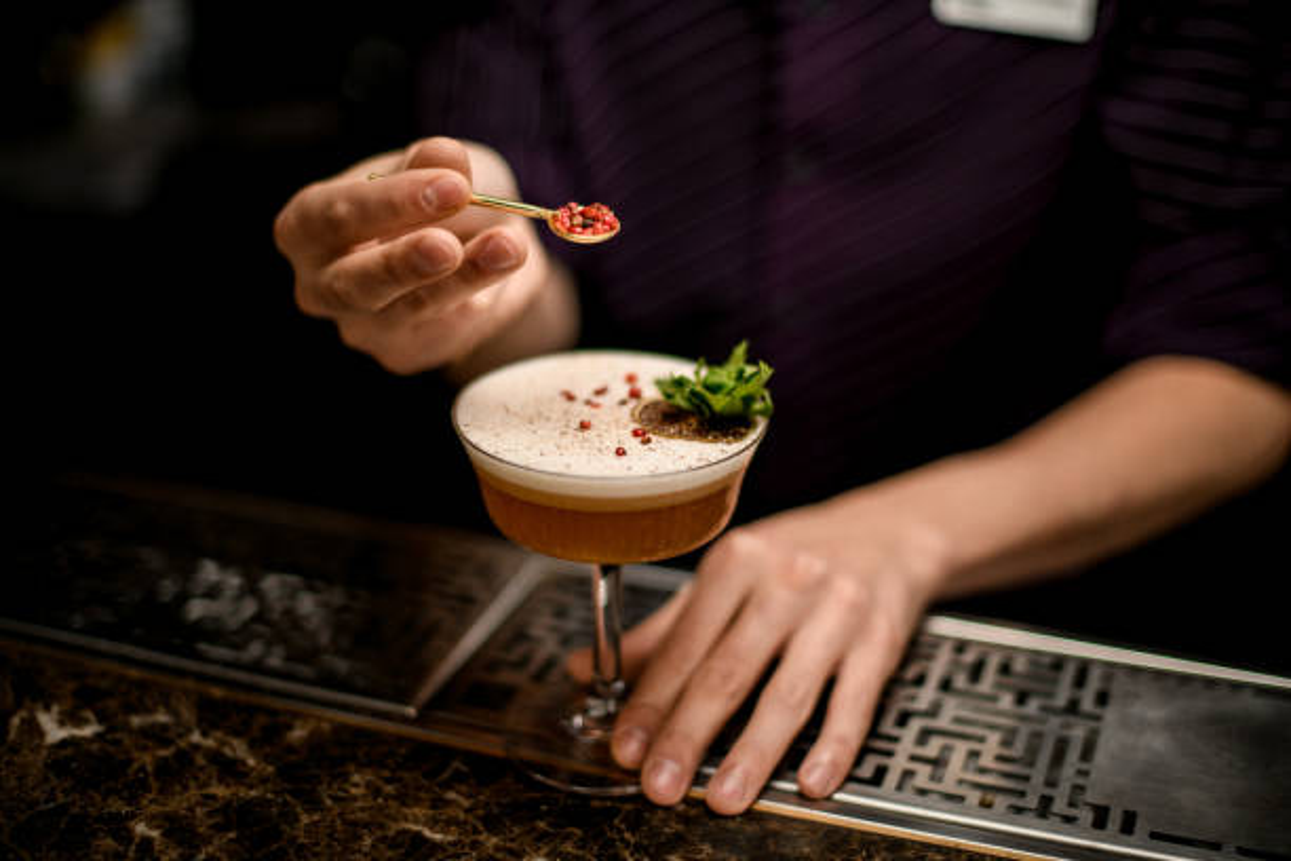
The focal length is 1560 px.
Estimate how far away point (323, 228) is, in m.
0.478
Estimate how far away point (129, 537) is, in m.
0.639
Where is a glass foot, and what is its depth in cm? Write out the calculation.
Position in the image: (579, 752)
Opposite edges: (507, 750), (638, 777)
Apparent size = sqrt((638 - 507)**2 + (777 - 750)**2) = 134 px
True size ~ 4.4 cm
Distance from the camera = focal length * true size / apparent size = 1560 * 4.4 / 134 = 51.2 cm
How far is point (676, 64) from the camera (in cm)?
68.0
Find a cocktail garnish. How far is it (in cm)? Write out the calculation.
Position in the image: (722, 387)
Opposite edges: (661, 393), (764, 385)
Apparent size = sqrt((764 - 661)**2 + (393 - 385)**2) = 103 px
True size ~ 3.2 cm
Distance from the camera = focal length * true size / apparent size = 1560 * 3.2 / 103 = 48.5 cm
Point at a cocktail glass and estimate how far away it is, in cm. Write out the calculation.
Position in the image: (602, 532)
Opposite edges: (602, 794), (606, 351)
Apparent size = sqrt((606 - 602)**2 + (794 - 351)**2) = 443 px
True size ~ 13.7 cm
Distance from the camera = focal length * true size / apparent size = 1560 * 13.7 / 443 = 48.2 cm
